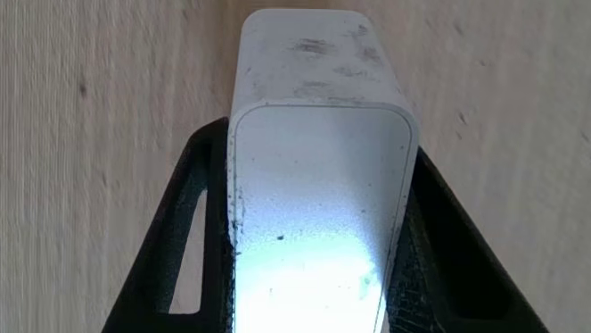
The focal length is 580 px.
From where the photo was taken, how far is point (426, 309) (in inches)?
3.42

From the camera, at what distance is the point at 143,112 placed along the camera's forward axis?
0.172 m

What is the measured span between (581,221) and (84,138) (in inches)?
6.07

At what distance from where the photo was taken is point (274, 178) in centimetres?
9.5

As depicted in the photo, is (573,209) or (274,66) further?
(573,209)

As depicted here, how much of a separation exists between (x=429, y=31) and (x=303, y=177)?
96mm

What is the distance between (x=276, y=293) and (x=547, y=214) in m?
0.113

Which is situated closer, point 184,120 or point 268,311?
point 268,311

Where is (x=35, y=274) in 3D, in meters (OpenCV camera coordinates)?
(-0.085, 0.035, 0.184)

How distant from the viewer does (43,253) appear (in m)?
0.183

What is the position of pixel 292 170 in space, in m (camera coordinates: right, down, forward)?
(0.000, 0.001, 0.094)

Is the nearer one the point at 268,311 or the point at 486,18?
the point at 268,311

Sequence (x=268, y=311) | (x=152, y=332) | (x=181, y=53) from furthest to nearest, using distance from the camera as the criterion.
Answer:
(x=181, y=53) > (x=268, y=311) > (x=152, y=332)

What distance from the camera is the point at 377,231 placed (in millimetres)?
101

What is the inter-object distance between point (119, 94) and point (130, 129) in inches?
0.46

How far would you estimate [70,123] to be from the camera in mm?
171

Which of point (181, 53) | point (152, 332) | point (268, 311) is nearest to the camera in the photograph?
point (152, 332)

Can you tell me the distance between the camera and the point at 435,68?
0.175m

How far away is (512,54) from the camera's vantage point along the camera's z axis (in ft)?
0.576

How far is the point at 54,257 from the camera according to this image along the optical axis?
7.21 inches

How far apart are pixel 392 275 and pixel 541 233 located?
10.0cm

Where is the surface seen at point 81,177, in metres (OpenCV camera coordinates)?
(-0.067, 0.003, 0.178)

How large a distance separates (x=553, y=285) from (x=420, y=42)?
87mm
